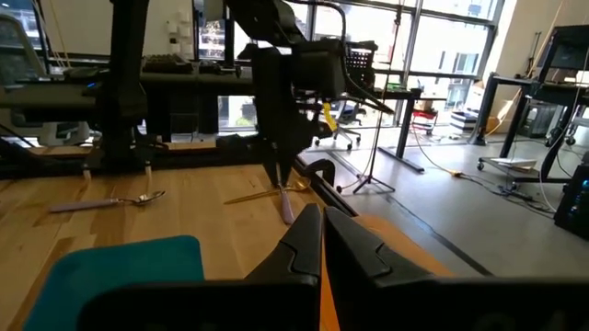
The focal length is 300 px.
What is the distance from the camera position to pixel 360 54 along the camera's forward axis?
232.2 cm

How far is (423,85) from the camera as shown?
189.91 inches

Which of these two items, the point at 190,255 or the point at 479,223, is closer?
the point at 190,255

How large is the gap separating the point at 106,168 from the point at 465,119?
17.447ft

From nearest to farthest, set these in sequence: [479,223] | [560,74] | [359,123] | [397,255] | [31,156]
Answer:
[397,255], [31,156], [479,223], [560,74], [359,123]

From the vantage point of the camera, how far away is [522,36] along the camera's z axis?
477.0 centimetres

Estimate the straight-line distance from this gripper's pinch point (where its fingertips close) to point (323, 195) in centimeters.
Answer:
47.2

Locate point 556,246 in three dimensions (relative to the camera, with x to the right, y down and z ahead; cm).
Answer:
(176.9, 55.9, 202.8)

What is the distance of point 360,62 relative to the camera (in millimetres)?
2358

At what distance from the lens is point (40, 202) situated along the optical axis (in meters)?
0.476

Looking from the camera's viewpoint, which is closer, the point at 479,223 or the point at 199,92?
the point at 199,92

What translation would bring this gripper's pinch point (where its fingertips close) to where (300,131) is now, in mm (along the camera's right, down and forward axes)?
(-9, -69, 319)

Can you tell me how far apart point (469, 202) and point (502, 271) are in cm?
91.4

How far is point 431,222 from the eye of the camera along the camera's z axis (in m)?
2.189

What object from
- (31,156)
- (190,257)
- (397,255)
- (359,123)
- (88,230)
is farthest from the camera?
(359,123)

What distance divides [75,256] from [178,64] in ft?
2.837

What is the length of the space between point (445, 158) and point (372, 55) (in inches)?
73.41

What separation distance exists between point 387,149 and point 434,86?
2078mm

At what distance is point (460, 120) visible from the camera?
4.890 metres

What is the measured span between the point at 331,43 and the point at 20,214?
20.50 inches

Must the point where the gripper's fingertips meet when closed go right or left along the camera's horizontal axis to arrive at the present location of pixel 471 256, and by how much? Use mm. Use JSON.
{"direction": "right", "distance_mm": 1078}

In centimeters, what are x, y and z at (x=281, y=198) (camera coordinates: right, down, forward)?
(-3.5, 6.1, 56.5)

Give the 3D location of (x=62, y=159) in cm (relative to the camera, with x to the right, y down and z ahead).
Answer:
(-48.0, -1.3, 59.4)

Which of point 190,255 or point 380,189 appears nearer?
point 190,255

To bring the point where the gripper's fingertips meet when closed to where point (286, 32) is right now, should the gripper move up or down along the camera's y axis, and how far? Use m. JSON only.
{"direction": "up", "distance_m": 0.197}

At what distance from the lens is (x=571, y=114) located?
8.754 feet

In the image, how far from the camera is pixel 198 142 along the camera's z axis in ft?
2.519
